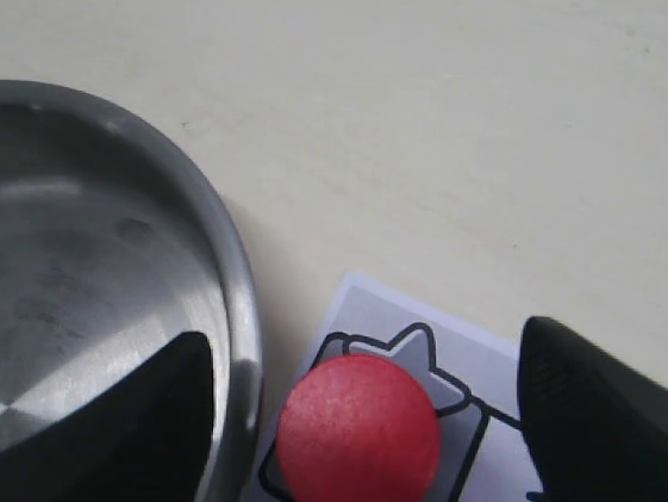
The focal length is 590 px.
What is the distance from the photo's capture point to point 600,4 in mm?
212

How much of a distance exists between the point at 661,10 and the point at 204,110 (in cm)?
16.9

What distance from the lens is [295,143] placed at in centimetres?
20.7

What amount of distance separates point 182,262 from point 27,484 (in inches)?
5.13

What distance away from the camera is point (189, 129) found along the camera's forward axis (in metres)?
0.21

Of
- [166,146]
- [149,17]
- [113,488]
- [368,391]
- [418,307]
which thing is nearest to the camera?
[113,488]

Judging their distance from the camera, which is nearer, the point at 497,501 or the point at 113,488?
the point at 113,488

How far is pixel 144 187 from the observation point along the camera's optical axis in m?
0.19

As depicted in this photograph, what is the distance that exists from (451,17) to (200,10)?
0.10 meters

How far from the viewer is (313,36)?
0.728 ft

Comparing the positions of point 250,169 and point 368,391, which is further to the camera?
point 250,169

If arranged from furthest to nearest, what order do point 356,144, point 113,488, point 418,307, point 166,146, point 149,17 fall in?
point 149,17 > point 356,144 > point 418,307 > point 166,146 > point 113,488

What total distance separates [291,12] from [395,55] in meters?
0.05

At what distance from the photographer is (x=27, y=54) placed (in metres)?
0.23

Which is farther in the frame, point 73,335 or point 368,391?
point 73,335

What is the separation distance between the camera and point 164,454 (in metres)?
0.10

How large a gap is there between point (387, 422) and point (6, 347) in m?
0.14

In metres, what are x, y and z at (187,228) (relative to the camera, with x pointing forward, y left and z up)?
(0.189, 0.047, 0.007)

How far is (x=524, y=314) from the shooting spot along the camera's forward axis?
17.9 cm

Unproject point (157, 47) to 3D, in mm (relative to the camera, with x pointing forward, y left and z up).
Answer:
(228, 69, 79)

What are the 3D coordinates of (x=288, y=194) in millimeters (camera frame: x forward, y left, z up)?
(201, 16, 19)

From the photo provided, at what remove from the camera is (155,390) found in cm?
9.2

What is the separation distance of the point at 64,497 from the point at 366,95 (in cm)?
17.3
